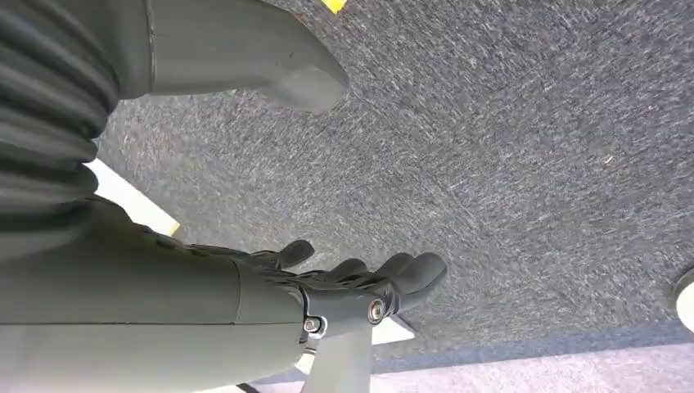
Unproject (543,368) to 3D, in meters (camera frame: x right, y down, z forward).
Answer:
(0.622, 0.536, 1.112)

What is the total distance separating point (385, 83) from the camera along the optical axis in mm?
700

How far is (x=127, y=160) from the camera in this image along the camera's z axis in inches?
47.99

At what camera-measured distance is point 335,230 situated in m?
1.06

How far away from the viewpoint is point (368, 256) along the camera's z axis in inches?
42.35

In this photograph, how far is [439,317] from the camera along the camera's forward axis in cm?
114.2

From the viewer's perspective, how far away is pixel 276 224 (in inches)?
45.12

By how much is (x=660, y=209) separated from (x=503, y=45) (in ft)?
1.44

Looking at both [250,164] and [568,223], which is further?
[250,164]

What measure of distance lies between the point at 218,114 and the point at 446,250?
2.291 feet

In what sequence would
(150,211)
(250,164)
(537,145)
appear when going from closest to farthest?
(537,145)
(250,164)
(150,211)

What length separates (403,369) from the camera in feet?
4.84

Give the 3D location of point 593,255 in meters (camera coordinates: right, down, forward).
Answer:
(0.547, 0.125, 0.781)

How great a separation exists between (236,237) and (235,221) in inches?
3.55

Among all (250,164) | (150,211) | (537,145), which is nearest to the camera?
(537,145)

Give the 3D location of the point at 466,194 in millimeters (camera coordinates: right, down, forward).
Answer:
(269, -11, 799)

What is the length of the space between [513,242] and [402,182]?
0.30m

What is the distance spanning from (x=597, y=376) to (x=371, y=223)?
32.41 inches

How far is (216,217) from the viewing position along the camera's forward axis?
1.25 metres

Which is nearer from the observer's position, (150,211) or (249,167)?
(249,167)

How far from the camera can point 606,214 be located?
709 mm

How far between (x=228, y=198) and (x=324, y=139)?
0.47 metres

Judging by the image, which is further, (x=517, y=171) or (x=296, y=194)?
(x=296, y=194)
